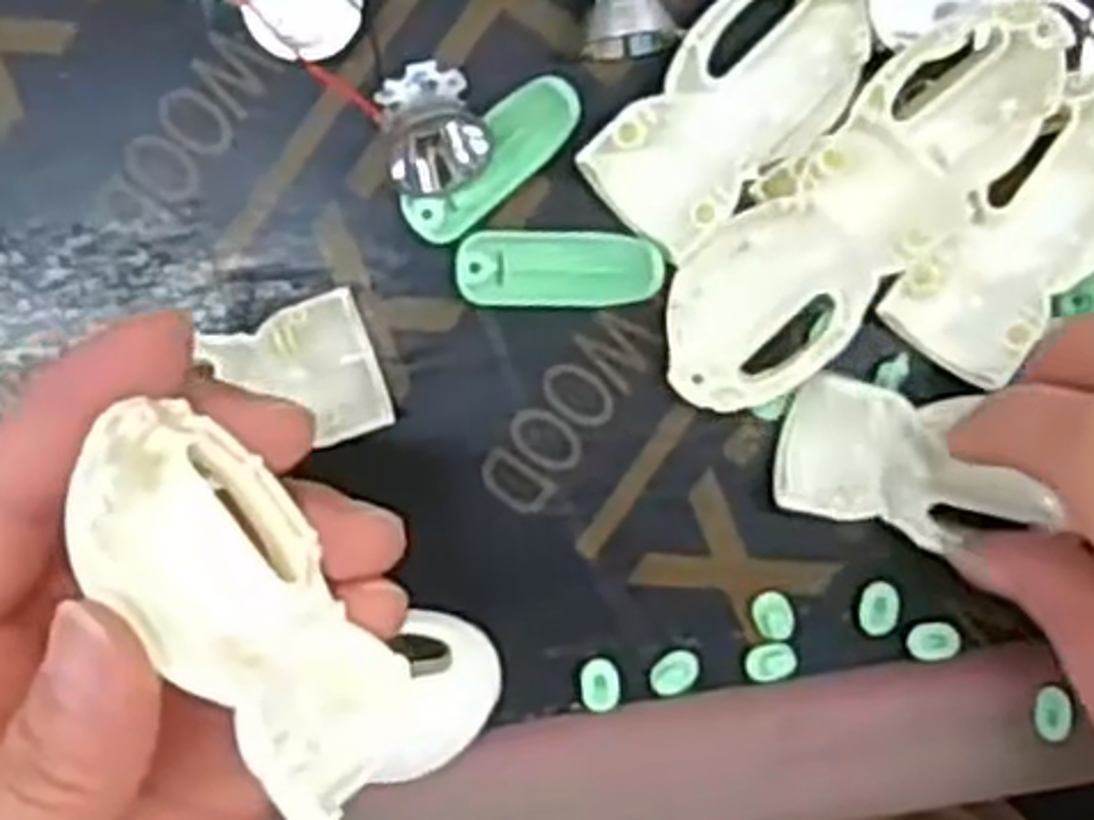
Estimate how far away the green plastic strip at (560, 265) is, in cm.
30.5
